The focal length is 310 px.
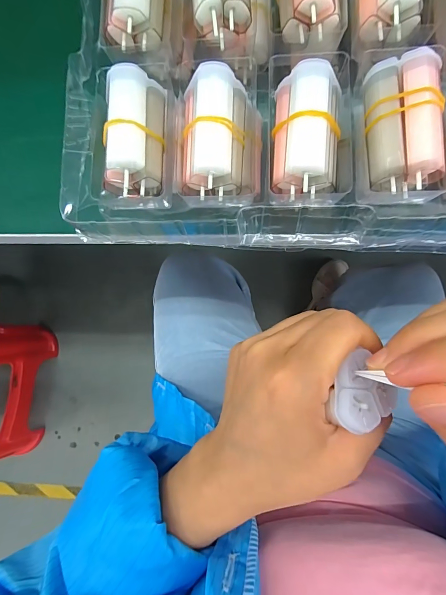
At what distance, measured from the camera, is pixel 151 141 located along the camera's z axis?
18.4 cm

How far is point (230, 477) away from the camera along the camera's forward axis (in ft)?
0.518

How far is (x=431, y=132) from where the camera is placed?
161mm

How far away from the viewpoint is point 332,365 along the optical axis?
0.441 feet

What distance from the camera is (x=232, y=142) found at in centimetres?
17.9

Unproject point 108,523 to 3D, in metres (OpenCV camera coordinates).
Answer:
(-0.066, 0.130, 0.178)

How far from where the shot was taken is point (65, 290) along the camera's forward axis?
97.3cm

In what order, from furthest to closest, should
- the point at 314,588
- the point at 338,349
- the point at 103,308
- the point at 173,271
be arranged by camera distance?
the point at 103,308 → the point at 173,271 → the point at 314,588 → the point at 338,349

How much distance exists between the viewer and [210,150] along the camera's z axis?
0.172 meters

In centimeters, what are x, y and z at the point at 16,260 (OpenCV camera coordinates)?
(-64.2, -11.5, 96.4)

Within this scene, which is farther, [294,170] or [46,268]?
[46,268]

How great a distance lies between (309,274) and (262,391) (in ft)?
2.690

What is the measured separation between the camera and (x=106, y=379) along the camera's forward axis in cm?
90.1

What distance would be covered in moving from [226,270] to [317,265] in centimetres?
49.1

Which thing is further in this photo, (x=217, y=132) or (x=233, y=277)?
(x=233, y=277)

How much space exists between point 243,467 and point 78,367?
2.873 ft

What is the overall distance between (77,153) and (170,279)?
0.922ft

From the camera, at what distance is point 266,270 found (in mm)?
914

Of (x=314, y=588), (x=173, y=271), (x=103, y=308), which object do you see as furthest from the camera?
(x=103, y=308)

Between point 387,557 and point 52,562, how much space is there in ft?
0.662

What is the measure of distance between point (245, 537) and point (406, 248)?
212mm

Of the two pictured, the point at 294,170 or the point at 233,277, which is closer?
the point at 294,170

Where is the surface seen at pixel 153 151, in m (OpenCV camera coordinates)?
(-0.042, -0.087, 0.185)
